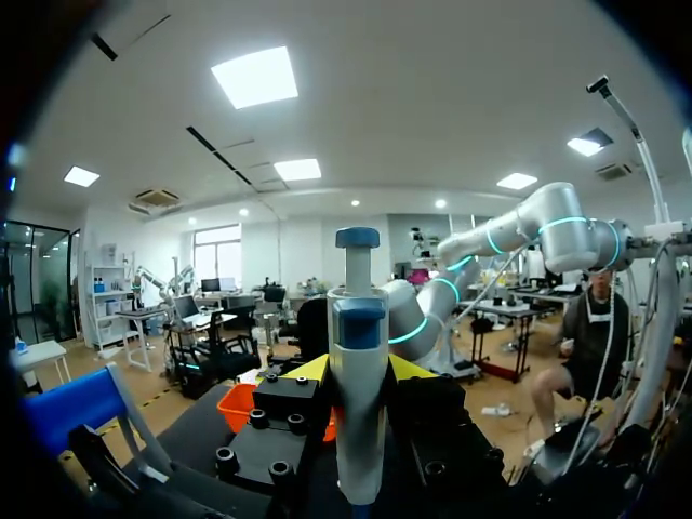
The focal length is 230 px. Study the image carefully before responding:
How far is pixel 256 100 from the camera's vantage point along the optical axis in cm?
137.4

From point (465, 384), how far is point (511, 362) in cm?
83.5

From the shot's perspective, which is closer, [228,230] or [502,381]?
[502,381]

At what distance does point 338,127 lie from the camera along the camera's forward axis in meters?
2.058

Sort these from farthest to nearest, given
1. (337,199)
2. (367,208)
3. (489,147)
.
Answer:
(367,208) → (337,199) → (489,147)

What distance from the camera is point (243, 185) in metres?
3.234

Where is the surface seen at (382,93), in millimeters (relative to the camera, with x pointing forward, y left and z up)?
(1545, -221, 1531)

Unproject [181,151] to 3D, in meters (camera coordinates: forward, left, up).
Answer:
(1.800, 2.025, 1.371)

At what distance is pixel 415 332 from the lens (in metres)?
0.418

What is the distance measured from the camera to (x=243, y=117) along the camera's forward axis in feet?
5.276

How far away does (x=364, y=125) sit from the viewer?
2.068 m

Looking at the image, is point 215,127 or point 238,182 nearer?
point 215,127

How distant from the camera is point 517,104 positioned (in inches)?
52.49

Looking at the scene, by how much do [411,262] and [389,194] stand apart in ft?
6.411

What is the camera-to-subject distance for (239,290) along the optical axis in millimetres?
5021

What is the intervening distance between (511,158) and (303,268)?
4.689 metres

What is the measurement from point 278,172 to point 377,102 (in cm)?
177.9
